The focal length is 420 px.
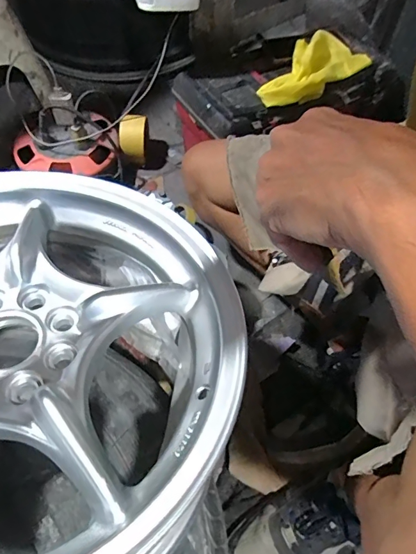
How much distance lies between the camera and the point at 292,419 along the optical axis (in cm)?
58.5

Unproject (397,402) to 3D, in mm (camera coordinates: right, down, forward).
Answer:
(175, 116, 386)

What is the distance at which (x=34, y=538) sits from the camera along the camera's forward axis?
0.55m

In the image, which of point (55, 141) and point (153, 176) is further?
point (153, 176)

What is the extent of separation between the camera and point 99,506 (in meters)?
0.29

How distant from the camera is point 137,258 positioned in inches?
18.96

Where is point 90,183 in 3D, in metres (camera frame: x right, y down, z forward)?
(-0.132, -0.104, 0.466)

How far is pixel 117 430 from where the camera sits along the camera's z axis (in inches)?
18.90

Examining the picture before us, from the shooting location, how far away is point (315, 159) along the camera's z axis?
0.20m

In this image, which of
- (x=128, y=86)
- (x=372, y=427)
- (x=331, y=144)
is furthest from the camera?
(x=128, y=86)

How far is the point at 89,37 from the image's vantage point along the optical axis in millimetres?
918

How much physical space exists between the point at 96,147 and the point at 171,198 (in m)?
0.18

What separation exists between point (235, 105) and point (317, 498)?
61.6 cm

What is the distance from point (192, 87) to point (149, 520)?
0.70 meters

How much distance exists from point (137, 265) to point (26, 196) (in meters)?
0.15

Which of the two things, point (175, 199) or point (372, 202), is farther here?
point (175, 199)

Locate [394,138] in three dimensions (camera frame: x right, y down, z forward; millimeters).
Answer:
(79, -59, 177)

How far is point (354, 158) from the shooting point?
182mm

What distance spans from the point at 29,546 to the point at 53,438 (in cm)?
35.9

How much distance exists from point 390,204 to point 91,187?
14.70 inches

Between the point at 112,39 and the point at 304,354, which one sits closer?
the point at 304,354

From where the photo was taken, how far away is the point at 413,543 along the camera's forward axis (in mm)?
190

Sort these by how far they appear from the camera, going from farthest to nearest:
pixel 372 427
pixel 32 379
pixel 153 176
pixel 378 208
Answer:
pixel 153 176
pixel 372 427
pixel 32 379
pixel 378 208
